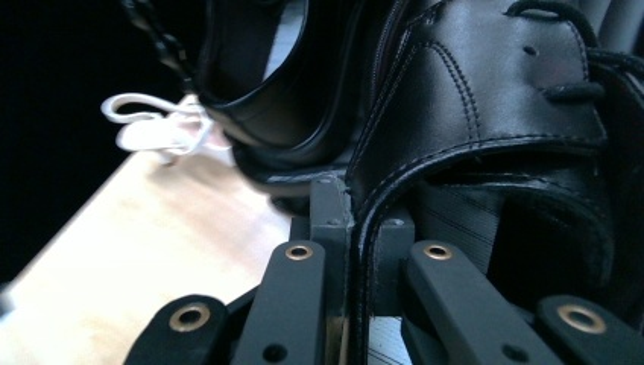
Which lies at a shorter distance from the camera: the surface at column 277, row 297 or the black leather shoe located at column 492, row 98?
The surface at column 277, row 297.
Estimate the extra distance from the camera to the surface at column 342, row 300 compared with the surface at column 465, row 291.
0.023 m.
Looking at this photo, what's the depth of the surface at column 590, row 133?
0.083 m.
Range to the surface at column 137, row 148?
0.408 m.
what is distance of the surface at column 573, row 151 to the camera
0.083 m.
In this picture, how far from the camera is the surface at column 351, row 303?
0.087 m.
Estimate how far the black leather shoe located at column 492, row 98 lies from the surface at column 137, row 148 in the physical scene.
0.423 m.
